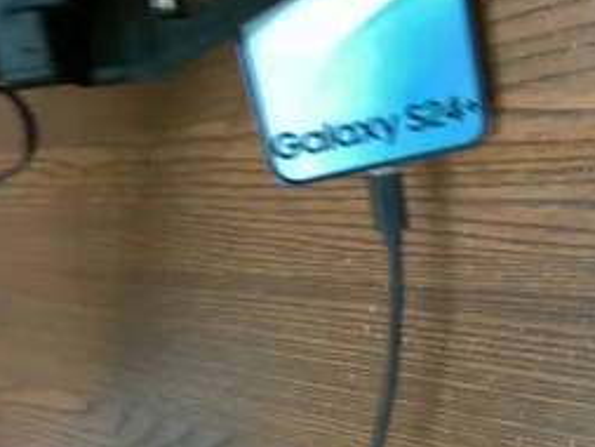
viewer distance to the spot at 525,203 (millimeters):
268
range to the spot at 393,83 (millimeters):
255
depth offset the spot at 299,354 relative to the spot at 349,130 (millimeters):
99
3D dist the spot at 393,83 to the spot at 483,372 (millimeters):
122
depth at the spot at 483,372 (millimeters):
297
